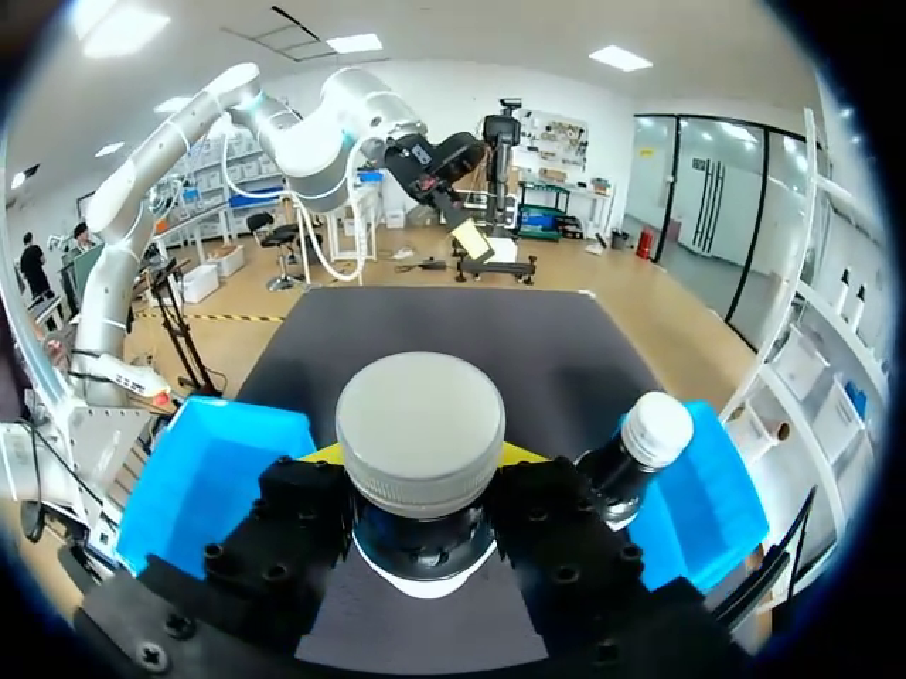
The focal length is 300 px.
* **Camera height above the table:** 29.2 cm
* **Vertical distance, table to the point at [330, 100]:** 38.3 cm
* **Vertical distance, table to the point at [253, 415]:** 6.4 cm
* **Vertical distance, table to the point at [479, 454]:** 23.3 cm
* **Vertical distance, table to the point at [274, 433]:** 4.4 cm
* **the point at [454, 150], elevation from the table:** 29.6 cm
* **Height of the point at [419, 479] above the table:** 23.2 cm
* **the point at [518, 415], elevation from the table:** 0.0 cm
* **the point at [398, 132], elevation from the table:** 31.9 cm
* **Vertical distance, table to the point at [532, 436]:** 0.0 cm
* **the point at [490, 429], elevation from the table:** 23.4 cm
